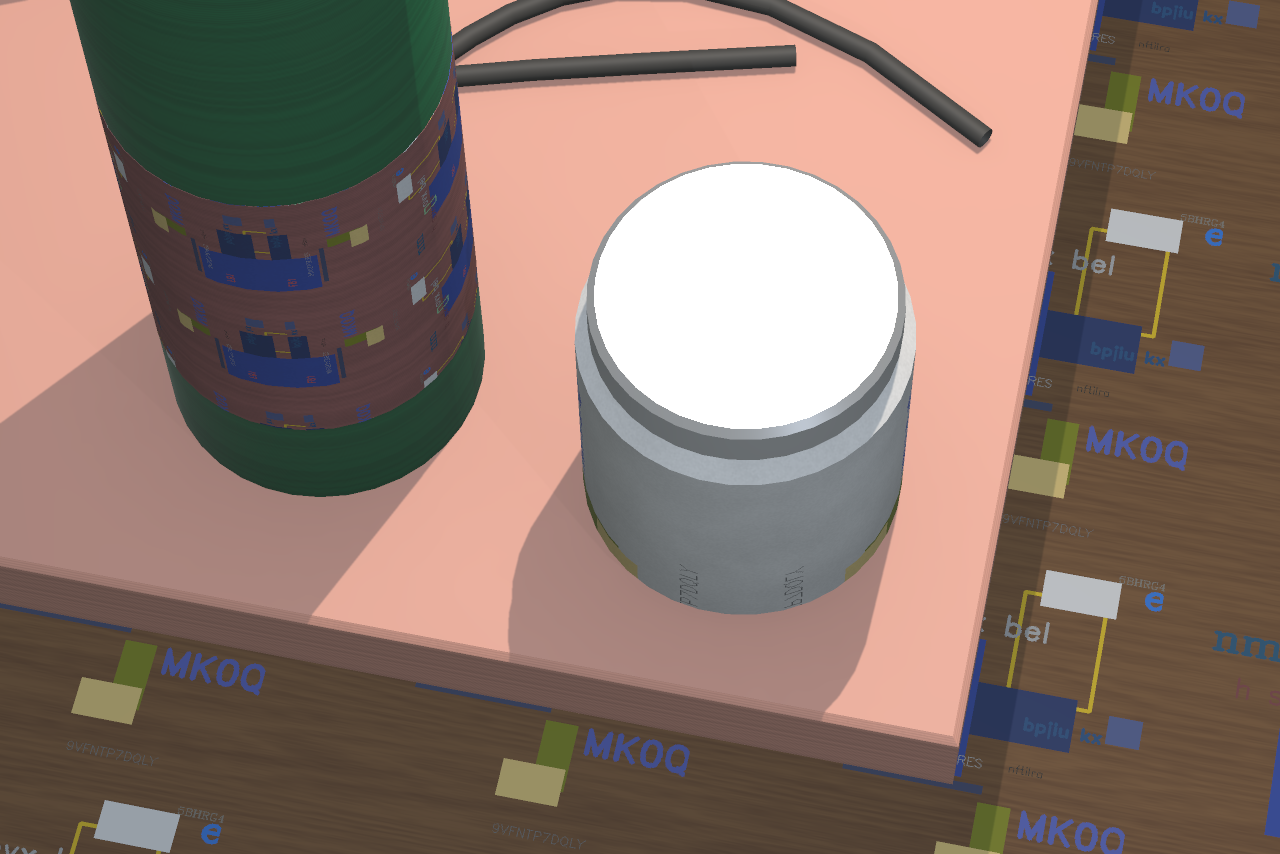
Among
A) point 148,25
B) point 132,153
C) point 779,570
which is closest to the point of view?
point 148,25

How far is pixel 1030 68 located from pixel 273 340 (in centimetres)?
26.2

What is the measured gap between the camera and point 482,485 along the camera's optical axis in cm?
103.0

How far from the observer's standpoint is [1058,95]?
1086 mm

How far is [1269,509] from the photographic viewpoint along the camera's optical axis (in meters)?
1.792

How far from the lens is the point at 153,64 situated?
2.773ft

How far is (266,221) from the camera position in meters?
0.898

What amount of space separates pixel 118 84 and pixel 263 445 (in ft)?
0.538

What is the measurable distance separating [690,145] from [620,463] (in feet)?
0.506

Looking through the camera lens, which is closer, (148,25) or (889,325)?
(148,25)

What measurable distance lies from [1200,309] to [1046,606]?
0.180m

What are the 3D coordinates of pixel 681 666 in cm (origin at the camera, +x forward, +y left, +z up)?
(100.4, -1.1, -6.4)

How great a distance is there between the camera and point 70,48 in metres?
1.098

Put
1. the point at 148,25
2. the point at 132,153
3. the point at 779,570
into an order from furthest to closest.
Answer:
the point at 779,570, the point at 132,153, the point at 148,25

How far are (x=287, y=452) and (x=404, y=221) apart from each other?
0.353 ft

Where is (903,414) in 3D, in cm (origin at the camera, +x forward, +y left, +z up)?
(96.2, -6.8, 0.3)

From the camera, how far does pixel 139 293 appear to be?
1060 millimetres

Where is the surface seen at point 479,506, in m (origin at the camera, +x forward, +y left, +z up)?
(1.027, 0.044, -0.022)

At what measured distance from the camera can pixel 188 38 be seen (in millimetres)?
829

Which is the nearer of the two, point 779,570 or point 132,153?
point 132,153

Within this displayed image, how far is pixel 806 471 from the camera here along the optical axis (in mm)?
936

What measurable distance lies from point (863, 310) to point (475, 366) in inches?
5.48
